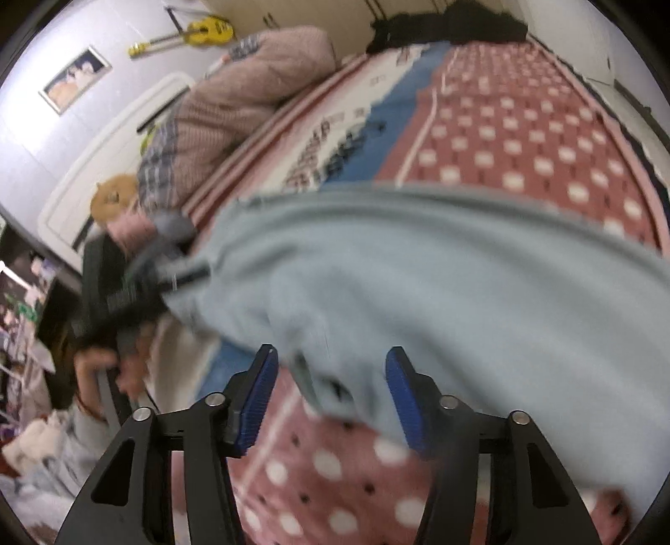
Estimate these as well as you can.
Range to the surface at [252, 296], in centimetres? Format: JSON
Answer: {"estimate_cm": 23.1}
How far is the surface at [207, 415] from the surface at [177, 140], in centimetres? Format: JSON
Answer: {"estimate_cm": 80.7}
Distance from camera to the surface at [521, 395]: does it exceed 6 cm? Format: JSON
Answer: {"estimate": true}
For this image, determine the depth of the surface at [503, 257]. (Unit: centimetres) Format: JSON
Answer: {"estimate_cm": 13.3}
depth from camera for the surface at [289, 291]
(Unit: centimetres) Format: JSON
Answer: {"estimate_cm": 20.1}
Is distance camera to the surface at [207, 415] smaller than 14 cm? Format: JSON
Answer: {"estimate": true}
